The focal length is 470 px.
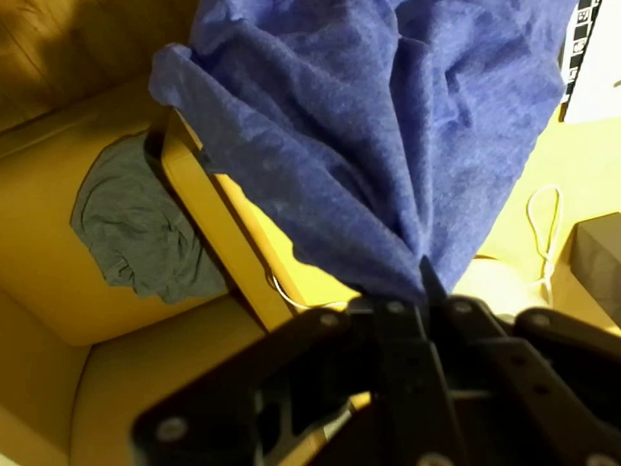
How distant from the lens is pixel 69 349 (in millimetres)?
1225

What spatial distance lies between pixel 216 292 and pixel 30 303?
1.450 feet

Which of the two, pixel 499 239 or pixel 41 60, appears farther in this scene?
pixel 41 60

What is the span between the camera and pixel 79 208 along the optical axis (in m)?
0.95

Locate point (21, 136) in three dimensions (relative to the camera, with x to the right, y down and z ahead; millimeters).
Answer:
(-697, -234, 1152)

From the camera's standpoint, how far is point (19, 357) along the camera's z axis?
1070 mm

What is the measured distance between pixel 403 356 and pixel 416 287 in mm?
47

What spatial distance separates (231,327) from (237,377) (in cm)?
110.0

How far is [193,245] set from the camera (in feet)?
3.21

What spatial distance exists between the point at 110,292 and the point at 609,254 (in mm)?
1048

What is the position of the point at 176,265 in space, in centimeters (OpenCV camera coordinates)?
(-28.0, 6.7, 99.2)

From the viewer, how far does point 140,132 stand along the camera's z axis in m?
0.94

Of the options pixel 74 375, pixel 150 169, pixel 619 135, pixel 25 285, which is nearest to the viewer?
pixel 619 135

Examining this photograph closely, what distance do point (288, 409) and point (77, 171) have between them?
3.209 feet

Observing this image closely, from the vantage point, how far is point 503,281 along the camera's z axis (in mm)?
778

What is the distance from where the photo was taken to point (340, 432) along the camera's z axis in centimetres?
8.7

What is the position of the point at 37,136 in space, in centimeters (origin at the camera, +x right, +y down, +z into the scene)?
(-61.7, -21.9, 108.1)

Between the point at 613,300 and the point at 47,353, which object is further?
the point at 47,353

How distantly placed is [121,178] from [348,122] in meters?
0.86

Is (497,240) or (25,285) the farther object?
(25,285)

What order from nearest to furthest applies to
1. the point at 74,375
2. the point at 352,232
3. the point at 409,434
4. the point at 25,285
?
the point at 409,434
the point at 352,232
the point at 25,285
the point at 74,375

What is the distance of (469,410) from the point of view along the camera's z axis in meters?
0.09

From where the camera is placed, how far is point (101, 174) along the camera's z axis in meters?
0.93
